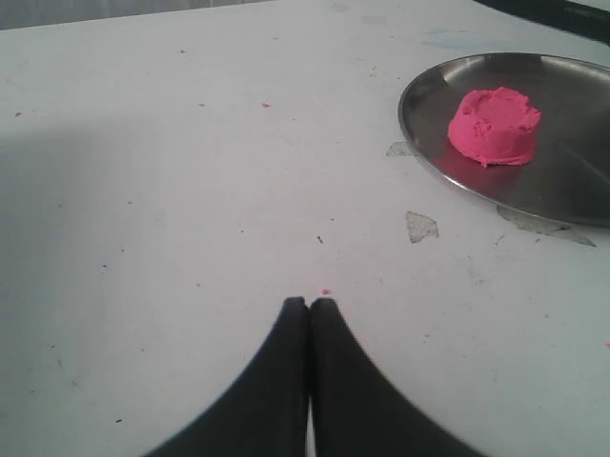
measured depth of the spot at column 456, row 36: 57.2 centimetres
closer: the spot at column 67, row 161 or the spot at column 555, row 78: the spot at column 67, row 161
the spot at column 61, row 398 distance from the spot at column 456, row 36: 54.5 centimetres
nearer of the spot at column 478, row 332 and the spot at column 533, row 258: the spot at column 478, row 332
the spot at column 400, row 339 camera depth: 25.8 centimetres
